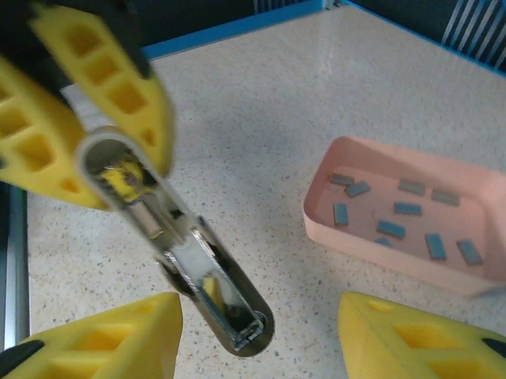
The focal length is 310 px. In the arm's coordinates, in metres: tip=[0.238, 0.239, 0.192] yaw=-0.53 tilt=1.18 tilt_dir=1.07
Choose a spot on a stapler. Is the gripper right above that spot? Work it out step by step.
Stapler: at (190, 253)
Spot straight below the gripper: (267, 353)
Error right in the picture ≈ -0.030 m
Error up in the picture ≈ 0.033 m
Picture right, in the arm's axes = (cos(yaw), sin(yaw)) = (cos(-0.53), sin(-0.53)) = (0.863, -0.506)
Picture up, in the arm's axes = (-sin(yaw), cos(yaw)) = (0.506, 0.863)
Move = error right × picture right + error up × picture up = -0.030 × (0.863, -0.506) + 0.033 × (0.506, 0.863) = (-0.009, 0.044) m
Goal = tip + move = (0.238, 0.239) + (-0.009, 0.044) = (0.229, 0.283) m
Length of the move = √((-0.009)² + 0.044²) = 0.045 m
Lined up (within 0.02 m)? 0.045 ≥ 0.02, so no
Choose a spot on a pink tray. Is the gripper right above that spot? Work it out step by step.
Pink tray: at (371, 251)
Spot straight below the gripper: (267, 353)
Error right in the picture ≈ 0.091 m
Error up in the picture ≈ 0.107 m
Picture right, in the arm's axes = (cos(yaw), sin(yaw)) = (cos(-0.53), sin(-0.53)) = (0.863, -0.506)
Picture up, in the arm's axes = (-sin(yaw), cos(yaw)) = (0.506, 0.863)
Move = error right × picture right + error up × picture up = 0.091 × (0.863, -0.506) + 0.107 × (0.506, 0.863) = (0.133, 0.046) m
Goal = tip + move = (0.238, 0.239) + (0.133, 0.046) = (0.371, 0.285) m
Length of the move = √(0.133² + 0.046²) = 0.141 m
Lined up (within 0.02 m)? 0.141 ≥ 0.02, so no
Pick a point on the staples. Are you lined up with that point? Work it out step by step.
Staples: at (396, 229)
Spot straight below the gripper: (267, 353)
Error right in the picture ≈ 0.129 m
Error up in the picture ≈ 0.143 m
Picture right, in the arm's axes = (cos(yaw), sin(yaw)) = (cos(-0.53), sin(-0.53)) = (0.863, -0.506)
Picture up, in the arm's axes = (-sin(yaw), cos(yaw)) = (0.506, 0.863)
Move = error right × picture right + error up × picture up = 0.129 × (0.863, -0.506) + 0.143 × (0.506, 0.863) = (0.184, 0.058) m
Goal = tip + move = (0.238, 0.239) + (0.184, 0.058) = (0.422, 0.297) m
Length of the move = √(0.184² + 0.058²) = 0.193 m
Lined up (within 0.02 m)? 0.193 ≥ 0.02, so no
